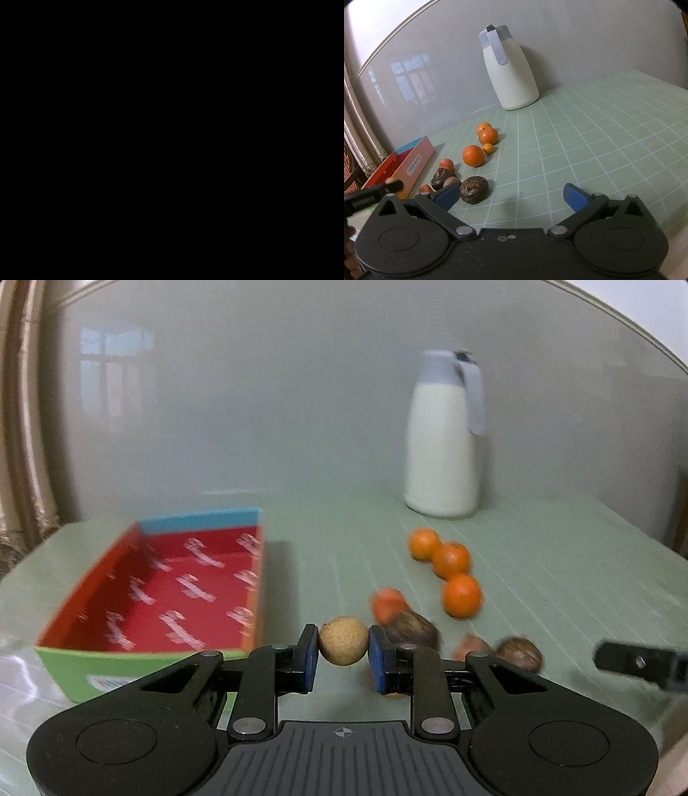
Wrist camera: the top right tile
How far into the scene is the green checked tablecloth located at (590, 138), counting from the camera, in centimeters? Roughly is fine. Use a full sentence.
The estimated depth of the green checked tablecloth located at (590, 138) from the camera is 23 cm.
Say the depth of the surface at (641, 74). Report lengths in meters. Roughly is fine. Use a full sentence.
Measured from the camera, the surface at (641, 74) is 0.38 m away.
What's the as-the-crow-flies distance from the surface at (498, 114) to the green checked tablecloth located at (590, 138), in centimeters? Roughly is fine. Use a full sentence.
A string stretched from the surface at (498, 114) to the green checked tablecloth located at (590, 138) would measure 33 cm.
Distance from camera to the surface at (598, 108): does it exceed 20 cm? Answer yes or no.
yes
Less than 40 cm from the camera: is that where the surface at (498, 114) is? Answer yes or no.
no
